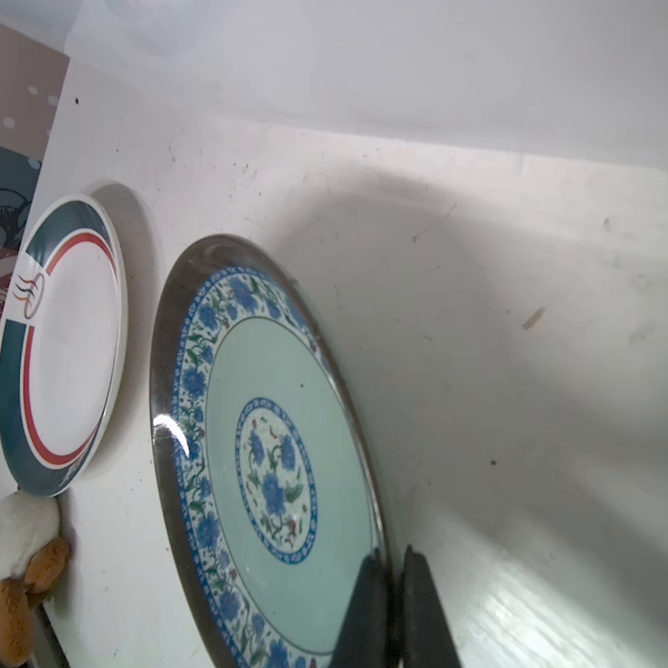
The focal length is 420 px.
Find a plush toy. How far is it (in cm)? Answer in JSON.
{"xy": [12, 551], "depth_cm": 24.9}
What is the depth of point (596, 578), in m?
0.112
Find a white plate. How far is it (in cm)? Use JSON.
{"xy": [70, 349], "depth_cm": 28.5}
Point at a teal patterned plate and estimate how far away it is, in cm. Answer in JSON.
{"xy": [264, 460], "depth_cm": 15.2}
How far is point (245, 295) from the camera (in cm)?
14.7
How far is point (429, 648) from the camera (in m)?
0.066
